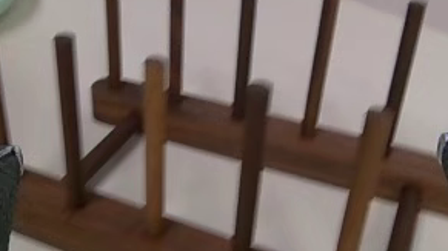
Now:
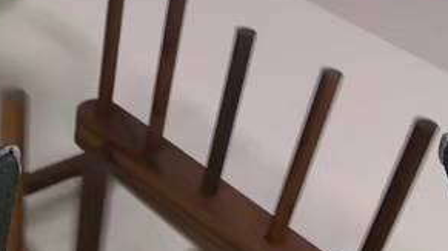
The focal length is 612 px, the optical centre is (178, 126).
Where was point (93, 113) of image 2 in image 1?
moved
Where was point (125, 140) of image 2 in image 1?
moved
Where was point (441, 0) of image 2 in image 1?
out of view
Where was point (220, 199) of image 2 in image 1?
moved
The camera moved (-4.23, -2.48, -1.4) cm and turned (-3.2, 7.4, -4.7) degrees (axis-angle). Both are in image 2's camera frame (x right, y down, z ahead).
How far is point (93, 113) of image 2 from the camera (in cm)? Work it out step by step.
Same point in image 1: it moved, so can't triangulate
Depth by eye ≈ 26.7 cm
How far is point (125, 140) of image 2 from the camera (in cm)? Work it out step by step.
Same point in image 1: it moved, so can't triangulate
Depth by eye ≈ 25.6 cm
